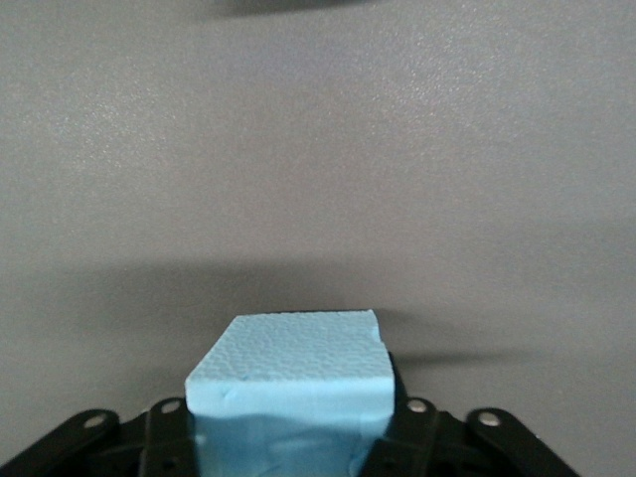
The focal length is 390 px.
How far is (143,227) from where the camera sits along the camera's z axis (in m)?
0.169

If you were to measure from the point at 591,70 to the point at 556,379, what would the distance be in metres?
0.131

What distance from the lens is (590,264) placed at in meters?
0.162

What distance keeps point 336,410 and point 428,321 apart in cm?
7.6

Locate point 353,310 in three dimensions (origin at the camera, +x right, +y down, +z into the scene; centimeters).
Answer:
(1.4, 3.1, 16.8)

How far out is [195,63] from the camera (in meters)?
0.159

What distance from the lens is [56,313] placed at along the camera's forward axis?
0.580ft

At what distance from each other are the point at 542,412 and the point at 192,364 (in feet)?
0.527

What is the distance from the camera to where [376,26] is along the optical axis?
0.154 metres

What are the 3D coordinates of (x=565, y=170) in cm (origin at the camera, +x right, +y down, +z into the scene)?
(10.1, -2.9, 15.7)

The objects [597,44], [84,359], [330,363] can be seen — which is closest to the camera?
[330,363]

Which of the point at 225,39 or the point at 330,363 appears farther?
the point at 225,39

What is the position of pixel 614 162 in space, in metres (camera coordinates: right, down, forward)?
(0.121, -0.032, 0.156)

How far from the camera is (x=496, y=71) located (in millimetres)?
154

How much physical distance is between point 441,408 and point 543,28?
166mm

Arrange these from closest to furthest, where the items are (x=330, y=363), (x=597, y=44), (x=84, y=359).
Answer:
(x=330, y=363), (x=597, y=44), (x=84, y=359)

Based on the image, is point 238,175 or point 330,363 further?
point 238,175

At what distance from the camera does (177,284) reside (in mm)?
172

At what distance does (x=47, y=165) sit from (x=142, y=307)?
0.246 feet

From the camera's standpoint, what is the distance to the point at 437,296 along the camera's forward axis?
167 mm

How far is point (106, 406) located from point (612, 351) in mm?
232

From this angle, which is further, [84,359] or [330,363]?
[84,359]

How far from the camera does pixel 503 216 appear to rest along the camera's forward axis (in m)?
0.161
